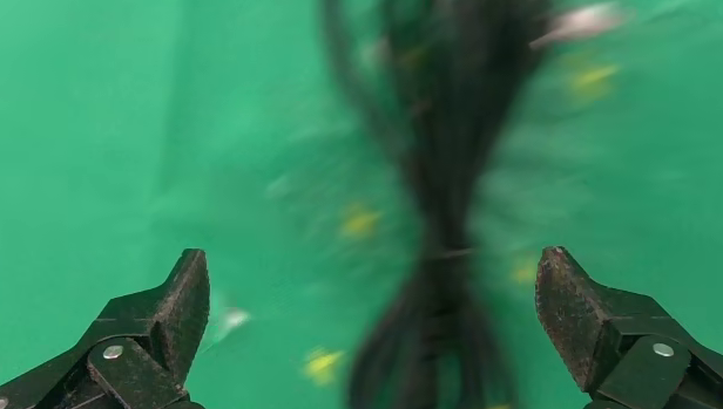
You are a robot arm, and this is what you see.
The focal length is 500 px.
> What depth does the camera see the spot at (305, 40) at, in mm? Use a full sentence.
The z-distance from the camera to the spot at (305, 40) is 208 millimeters.
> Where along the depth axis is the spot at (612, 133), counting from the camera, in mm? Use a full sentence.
The camera sees the spot at (612, 133) at a depth of 211 millimeters.
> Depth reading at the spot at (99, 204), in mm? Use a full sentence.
From the viewpoint of this photo, the spot at (99, 204) is 221 millimeters away.
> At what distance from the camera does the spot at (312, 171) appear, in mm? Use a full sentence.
From where the picture was taken, the spot at (312, 171) is about 214 millimeters away.
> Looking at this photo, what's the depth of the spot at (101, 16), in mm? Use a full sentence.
The spot at (101, 16) appears at a camera distance of 212 millimeters.
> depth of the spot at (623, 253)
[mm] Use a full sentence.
The distance between the lens and the spot at (623, 253) is 215 millimeters.
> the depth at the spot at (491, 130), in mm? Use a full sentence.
The camera is separated from the spot at (491, 130) by 211 millimeters.
